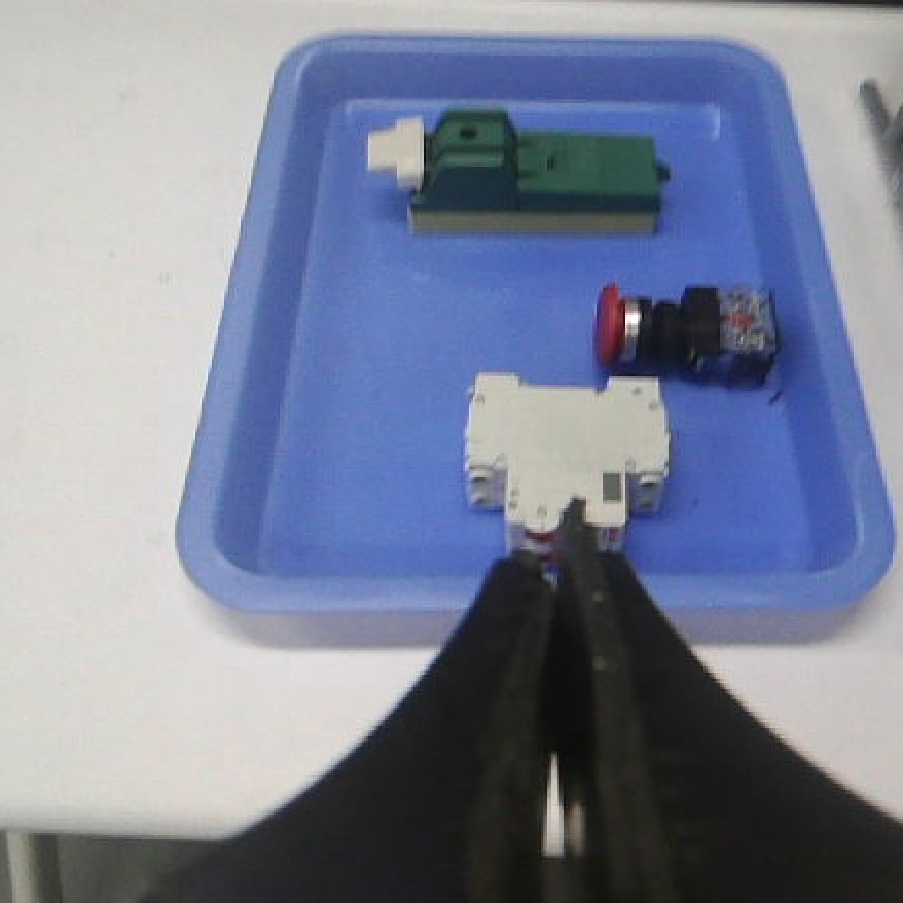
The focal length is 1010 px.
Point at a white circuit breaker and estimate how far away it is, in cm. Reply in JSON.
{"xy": [546, 445], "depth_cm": 38.0}
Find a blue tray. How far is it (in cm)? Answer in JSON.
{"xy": [328, 496], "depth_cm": 40.4}
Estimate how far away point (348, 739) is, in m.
0.353
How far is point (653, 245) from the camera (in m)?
0.489
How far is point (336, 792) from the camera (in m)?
0.071
